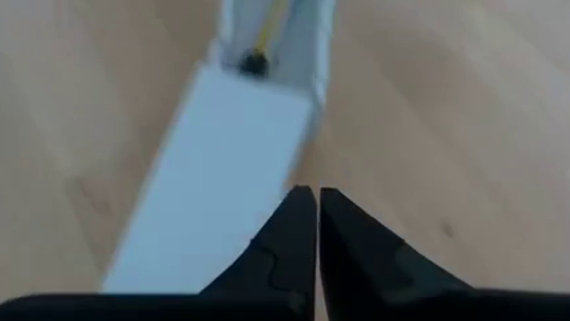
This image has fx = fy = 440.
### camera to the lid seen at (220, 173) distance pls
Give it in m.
About 0.170 m

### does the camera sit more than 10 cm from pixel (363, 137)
Yes

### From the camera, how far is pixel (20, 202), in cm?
About 20.6 cm

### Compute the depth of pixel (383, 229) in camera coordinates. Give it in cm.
About 8.3 cm

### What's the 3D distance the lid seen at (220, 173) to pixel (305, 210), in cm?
About 8.6 cm

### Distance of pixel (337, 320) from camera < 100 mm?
Yes

